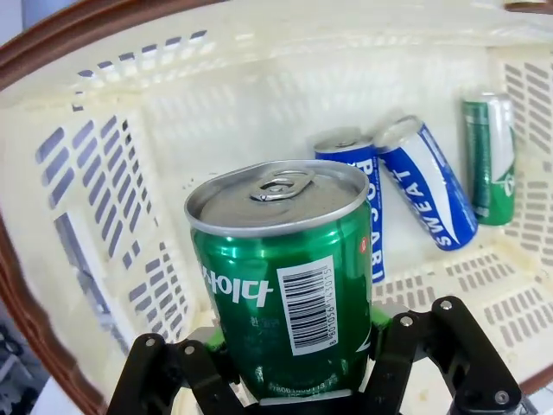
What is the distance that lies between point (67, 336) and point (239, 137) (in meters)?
0.209

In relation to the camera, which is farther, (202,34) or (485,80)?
(485,80)

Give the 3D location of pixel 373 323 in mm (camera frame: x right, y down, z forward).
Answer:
(37, 43, 112)

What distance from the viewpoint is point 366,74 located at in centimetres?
25.6

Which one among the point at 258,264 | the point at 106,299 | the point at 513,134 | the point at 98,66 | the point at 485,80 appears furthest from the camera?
the point at 485,80

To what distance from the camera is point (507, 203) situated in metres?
0.258

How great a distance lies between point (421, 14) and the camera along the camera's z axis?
0.115 m

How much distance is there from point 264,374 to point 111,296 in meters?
0.119

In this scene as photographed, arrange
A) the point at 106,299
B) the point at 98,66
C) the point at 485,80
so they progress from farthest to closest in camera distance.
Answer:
the point at 485,80
the point at 106,299
the point at 98,66

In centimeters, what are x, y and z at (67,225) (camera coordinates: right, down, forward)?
(-11.0, 0.7, 13.9)

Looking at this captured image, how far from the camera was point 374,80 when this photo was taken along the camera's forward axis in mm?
259

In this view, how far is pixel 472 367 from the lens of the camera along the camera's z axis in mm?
74

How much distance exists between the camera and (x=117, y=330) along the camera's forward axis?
0.164m

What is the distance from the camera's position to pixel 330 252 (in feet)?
0.287

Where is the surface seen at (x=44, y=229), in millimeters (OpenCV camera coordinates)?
(-110, 8, 118)

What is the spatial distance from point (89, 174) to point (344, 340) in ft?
0.550

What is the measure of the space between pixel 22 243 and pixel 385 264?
0.318 metres

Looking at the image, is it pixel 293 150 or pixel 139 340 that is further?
pixel 293 150

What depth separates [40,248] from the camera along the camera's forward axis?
4.46 inches

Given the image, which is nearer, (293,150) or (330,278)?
(330,278)

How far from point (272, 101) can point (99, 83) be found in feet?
0.488

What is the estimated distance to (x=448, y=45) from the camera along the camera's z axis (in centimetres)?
24.5
